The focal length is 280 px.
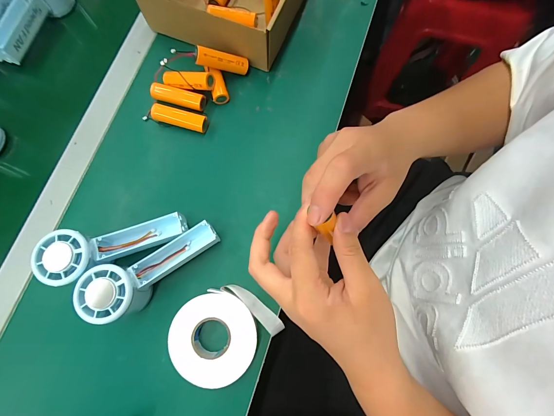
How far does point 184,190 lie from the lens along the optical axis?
0.366 m

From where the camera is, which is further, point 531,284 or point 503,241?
point 503,241

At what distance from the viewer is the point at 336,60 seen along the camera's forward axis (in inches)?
16.03

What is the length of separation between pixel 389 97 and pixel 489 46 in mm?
616

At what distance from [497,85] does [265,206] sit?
0.322m

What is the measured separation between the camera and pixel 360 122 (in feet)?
3.371

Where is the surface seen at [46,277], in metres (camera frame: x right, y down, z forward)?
(-0.236, 0.071, 0.284)

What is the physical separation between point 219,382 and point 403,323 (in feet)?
0.809

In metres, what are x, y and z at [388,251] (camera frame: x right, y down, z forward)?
(0.167, 0.065, 0.417)

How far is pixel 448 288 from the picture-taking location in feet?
1.050

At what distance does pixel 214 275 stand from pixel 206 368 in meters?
0.097

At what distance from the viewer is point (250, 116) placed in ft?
1.261

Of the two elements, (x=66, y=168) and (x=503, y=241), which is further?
(x=66, y=168)

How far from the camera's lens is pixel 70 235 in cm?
29.5

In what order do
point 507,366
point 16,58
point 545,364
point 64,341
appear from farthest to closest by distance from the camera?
1. point 16,58
2. point 64,341
3. point 507,366
4. point 545,364

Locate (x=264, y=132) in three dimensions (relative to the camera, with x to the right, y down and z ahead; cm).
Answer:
(-1.7, -10.2, 37.7)

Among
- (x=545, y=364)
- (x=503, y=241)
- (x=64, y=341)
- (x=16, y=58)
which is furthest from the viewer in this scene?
(x=16, y=58)

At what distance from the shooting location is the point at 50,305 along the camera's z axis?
1.128 feet

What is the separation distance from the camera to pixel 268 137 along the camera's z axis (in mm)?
374

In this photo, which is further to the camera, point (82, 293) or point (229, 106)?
point (229, 106)

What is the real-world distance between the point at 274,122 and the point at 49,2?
1.252 ft

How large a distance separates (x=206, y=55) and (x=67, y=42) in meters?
0.304

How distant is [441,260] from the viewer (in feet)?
1.111
